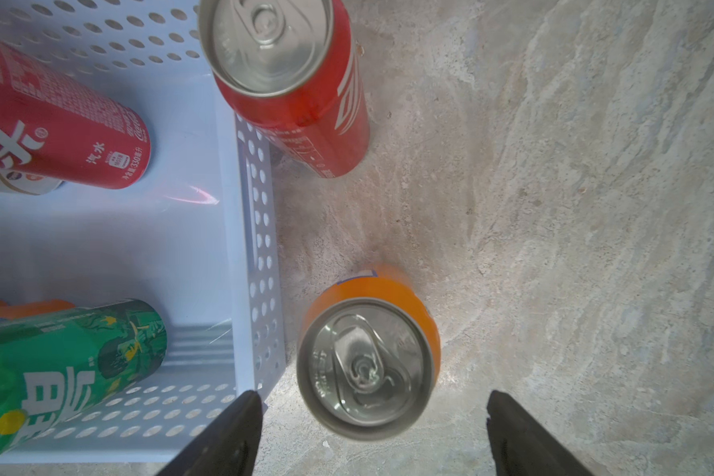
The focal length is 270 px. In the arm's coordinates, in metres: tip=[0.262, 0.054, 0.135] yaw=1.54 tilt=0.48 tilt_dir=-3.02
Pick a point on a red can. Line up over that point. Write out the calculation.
Red can: at (73, 137)
Going straight down, the gripper lands at: (379, 374)
Gap right in the image: about -0.196 m
Gap up in the image: about 0.116 m
Image right, in the arm's axes = (cos(yaw), sin(yaw)) = (cos(1.54), sin(1.54)) = (0.031, 1.000)
Image up, in the arm's axes = (-sin(yaw), cos(yaw)) = (-1.000, 0.031)
Move = gap right * image right + gap up * image up = -0.196 * (0.031, 1.000) + 0.116 * (-1.000, 0.031) = (-0.122, -0.192) m
Target = tip + move = (0.262, 0.054) + (-0.122, -0.192) = (0.140, -0.138) m
Length of the move = sqrt((-0.122)^2 + (-0.192)^2) = 0.227 m
Already lined up (within 0.02 m)? 0.227 >= 0.02, so no
